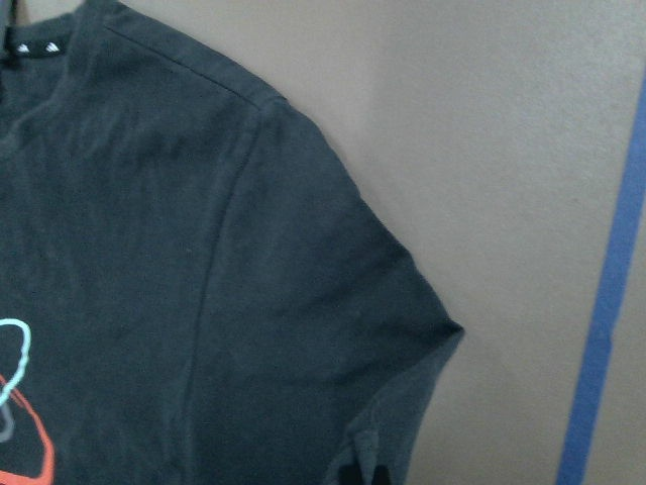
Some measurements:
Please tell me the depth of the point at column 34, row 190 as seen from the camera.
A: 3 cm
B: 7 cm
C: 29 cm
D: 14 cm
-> C
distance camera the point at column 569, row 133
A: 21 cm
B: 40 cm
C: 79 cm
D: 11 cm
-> A
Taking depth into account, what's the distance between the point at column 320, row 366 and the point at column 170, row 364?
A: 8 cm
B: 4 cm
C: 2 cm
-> A
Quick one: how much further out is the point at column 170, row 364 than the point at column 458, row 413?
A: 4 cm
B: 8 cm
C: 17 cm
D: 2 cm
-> A
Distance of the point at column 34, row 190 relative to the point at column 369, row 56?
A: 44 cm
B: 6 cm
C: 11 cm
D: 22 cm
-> D
